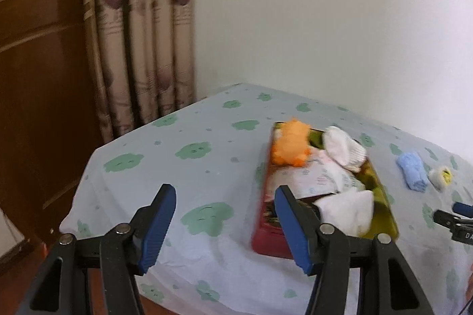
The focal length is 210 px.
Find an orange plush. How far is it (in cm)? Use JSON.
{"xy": [291, 148], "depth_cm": 28.1}
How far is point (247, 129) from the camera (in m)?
0.450
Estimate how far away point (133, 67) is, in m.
0.655
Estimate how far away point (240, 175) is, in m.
0.313
